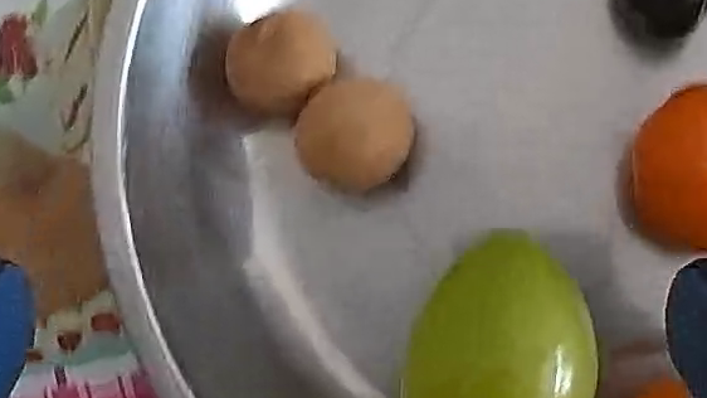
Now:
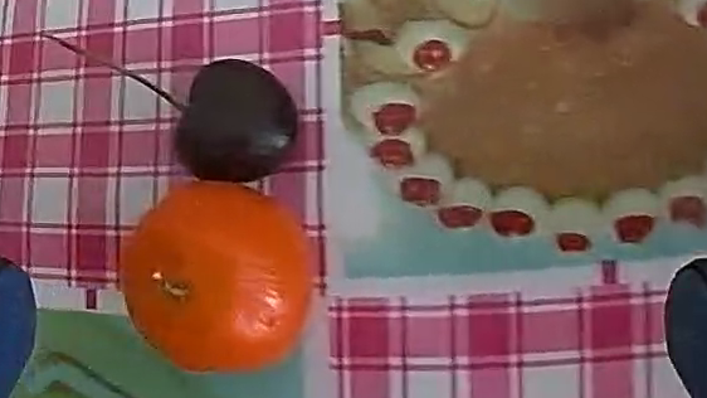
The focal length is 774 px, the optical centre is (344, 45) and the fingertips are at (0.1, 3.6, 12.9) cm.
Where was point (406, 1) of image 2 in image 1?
out of view
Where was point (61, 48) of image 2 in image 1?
out of view
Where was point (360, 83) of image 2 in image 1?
out of view
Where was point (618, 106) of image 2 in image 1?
[49, 244]
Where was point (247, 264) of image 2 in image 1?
out of view
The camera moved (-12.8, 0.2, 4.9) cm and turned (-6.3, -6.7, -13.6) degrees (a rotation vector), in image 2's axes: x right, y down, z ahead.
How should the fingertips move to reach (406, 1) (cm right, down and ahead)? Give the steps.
In image 1: out of view, so can't triangulate
Estimated depth ≈ 18.2 cm
Right of the camera = (x - centre x) * depth / focal length = (406 - 344) * 18.2 / 774 = 1.5 cm
Down from the camera = (y - centre y) * depth / focal length = (1 - 45) * 18.2 / 774 = -1.0 cm
From the fingertips = (right, down, depth) - fingertips = (1.5, -1.0, 18.2) - (0.1, 3.6, 12.9) = (1.4, -4.6, 5.3) cm
Between the fingers? no
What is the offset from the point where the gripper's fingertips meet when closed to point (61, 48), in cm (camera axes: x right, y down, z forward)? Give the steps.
In image 1: out of view, so can't triangulate
Estimated depth ≈ 20.4 cm
Right of the camera ≈ -7.9 cm
Down from the camera ≈ 0.1 cm
From the fingertips = (right, down, depth) - fingertips = (-7.9, 0.1, 20.4) - (0.1, 3.6, 12.9) = (-8.0, -3.5, 7.5) cm
Between the fingers? no
